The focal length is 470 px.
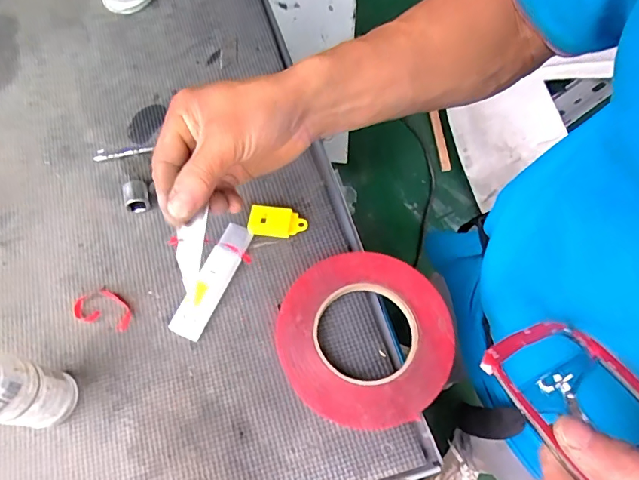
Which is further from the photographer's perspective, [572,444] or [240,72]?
[240,72]

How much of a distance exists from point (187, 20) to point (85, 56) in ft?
0.39

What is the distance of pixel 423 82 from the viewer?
36.5 cm

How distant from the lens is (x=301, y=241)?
16.40 inches

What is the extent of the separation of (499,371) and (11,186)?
0.45m

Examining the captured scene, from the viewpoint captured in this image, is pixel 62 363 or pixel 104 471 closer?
pixel 104 471

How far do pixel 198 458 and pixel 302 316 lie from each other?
0.13 meters

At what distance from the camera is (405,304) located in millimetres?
381

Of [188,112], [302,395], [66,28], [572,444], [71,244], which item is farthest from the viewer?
[66,28]

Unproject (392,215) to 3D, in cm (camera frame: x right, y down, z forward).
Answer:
(24.4, -8.1, 156.4)

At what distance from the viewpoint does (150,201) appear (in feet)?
1.43

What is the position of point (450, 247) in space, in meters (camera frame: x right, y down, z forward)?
(0.153, 0.008, 0.552)

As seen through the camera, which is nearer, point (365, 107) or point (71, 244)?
point (365, 107)

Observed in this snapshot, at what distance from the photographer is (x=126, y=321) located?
0.39 m

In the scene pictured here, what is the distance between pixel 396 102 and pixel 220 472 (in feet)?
1.01

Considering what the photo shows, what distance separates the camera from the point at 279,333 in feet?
1.22

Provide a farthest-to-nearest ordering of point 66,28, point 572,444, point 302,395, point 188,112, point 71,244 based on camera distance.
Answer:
point 66,28
point 71,244
point 302,395
point 188,112
point 572,444

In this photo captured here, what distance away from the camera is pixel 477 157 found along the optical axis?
58.81 inches

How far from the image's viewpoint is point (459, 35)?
1.170 ft

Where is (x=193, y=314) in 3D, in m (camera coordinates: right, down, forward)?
(-0.102, 0.060, 0.379)

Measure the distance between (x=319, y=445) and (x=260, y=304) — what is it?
119mm

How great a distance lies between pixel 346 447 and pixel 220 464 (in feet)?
0.30

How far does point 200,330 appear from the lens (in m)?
0.38
